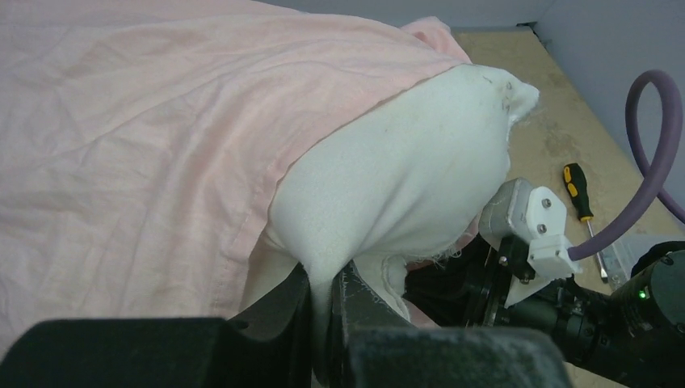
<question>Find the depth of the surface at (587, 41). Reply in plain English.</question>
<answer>29.1 inches.</answer>
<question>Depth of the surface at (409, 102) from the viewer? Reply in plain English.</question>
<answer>Depth: 5.6 inches.</answer>
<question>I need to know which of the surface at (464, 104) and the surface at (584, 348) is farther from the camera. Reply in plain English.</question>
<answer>Farther: the surface at (584, 348)</answer>
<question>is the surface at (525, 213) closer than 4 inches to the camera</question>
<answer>No.</answer>
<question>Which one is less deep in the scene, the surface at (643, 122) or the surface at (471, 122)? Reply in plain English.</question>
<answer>The surface at (471, 122), it seems.</answer>
